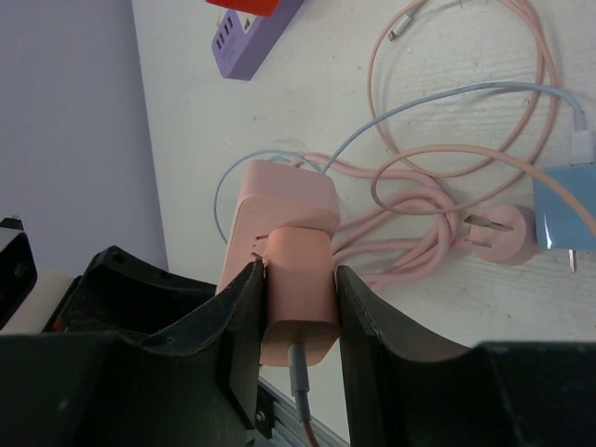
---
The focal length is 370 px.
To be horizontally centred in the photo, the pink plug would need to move left.
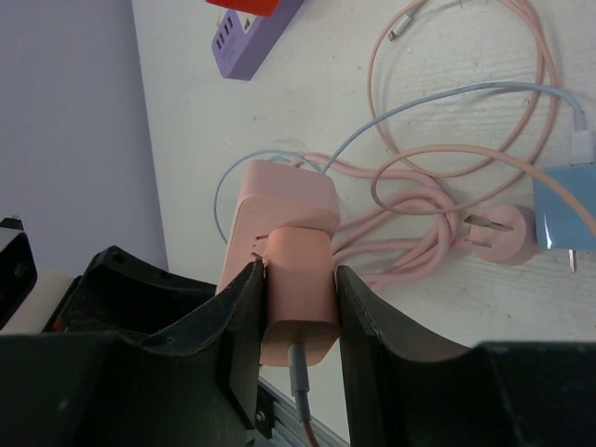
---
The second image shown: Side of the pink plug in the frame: right.
